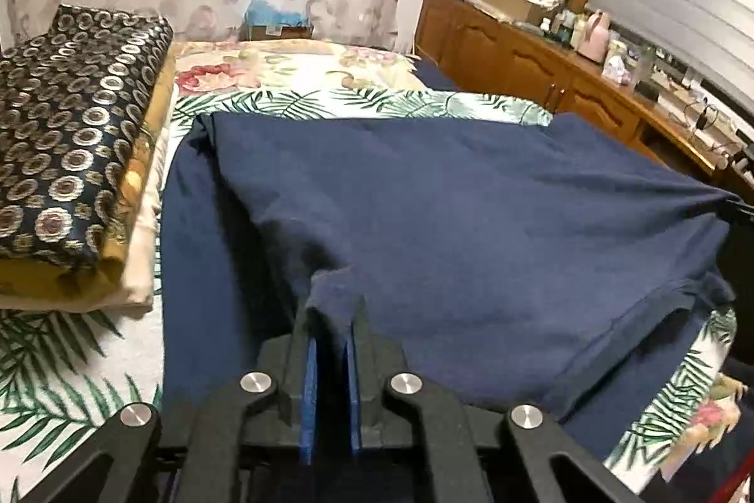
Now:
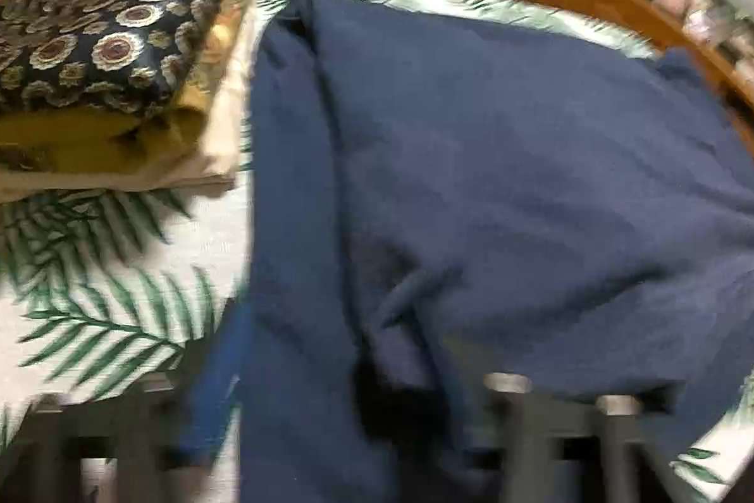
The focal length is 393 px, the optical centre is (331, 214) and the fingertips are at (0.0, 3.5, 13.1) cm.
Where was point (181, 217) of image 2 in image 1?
[113, 334]
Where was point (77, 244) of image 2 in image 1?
[35, 354]
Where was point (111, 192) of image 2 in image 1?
[56, 312]
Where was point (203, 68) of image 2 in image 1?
[120, 218]
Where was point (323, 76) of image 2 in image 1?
[229, 190]
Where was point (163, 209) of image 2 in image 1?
[98, 327]
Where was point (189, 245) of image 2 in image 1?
[120, 358]
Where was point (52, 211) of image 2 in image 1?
[11, 323]
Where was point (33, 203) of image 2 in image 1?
out of view
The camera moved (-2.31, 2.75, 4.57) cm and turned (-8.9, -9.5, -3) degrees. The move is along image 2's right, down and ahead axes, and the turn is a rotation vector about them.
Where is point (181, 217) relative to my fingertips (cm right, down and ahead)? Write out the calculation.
Same point in image 1: (113, 334)
Lens distortion: too large to triangulate
Depth ≈ 15.3 cm
Right of the camera ≈ -6.1 cm
Down from the camera ≈ 0.1 cm
Offset = (right, down, depth) − fingertips = (-6.1, 0.1, 15.3) − (0.0, 3.5, 13.1) = (-6.1, -3.4, 2.2) cm
Between the fingers? no
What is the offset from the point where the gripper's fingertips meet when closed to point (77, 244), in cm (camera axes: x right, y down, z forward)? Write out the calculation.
Same point in image 1: (35, 354)
Lens distortion: too large to triangulate
Depth ≈ 13.8 cm
Right of the camera ≈ -10.5 cm
Down from the camera ≈ 1.2 cm
Offset = (right, down, depth) − fingertips = (-10.5, 1.2, 13.8) − (0.0, 3.5, 13.1) = (-10.5, -2.3, 0.7) cm
Between the fingers? no
